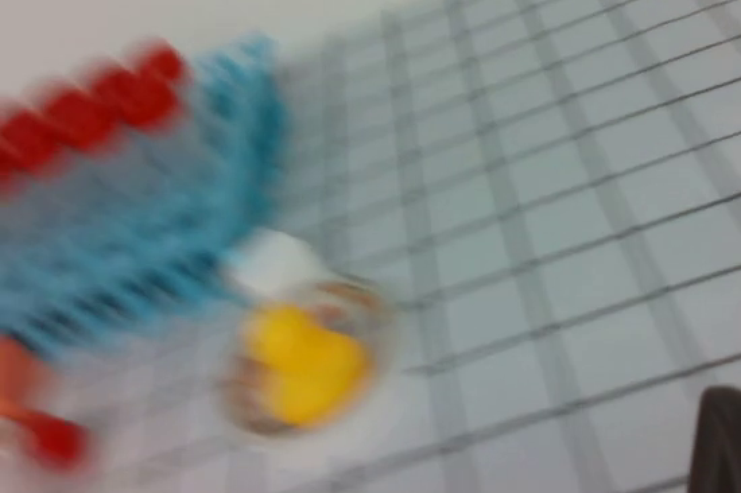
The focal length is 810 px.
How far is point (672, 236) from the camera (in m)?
0.320
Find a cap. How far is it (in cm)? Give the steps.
Pixel: (82, 123)
Edge pixels: (67, 143), (92, 98)
Apparent size = sqrt((92 - 67)^2 + (143 - 98)^2) = 51 px
Physical size ≈ 2.2 cm
Distance from the camera = focal length * physical size / apparent size = 810 * 2.2 / 51 = 34.9 cm
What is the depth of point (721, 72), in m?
0.384
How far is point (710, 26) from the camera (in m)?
0.414
